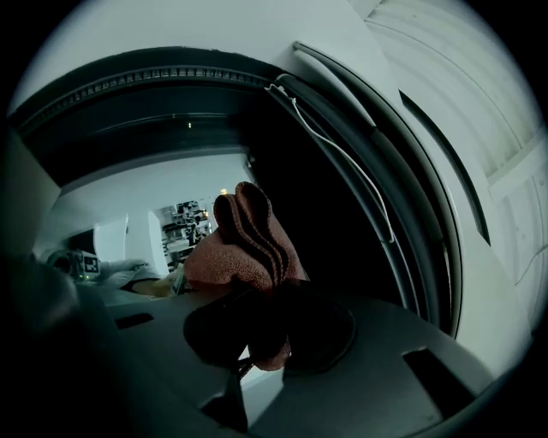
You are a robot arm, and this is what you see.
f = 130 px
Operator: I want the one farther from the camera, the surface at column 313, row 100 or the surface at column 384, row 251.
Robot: The surface at column 313, row 100
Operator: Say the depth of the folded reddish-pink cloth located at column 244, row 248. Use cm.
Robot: 9.8 centimetres
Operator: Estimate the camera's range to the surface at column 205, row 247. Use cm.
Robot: 9.4 centimetres
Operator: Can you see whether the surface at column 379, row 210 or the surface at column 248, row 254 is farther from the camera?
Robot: The surface at column 379, row 210
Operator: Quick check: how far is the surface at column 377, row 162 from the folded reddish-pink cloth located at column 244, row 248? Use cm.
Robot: 18.5 centimetres
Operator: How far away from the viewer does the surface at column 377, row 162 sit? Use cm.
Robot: 13.4 centimetres
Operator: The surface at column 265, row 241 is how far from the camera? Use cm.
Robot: 10.0 centimetres
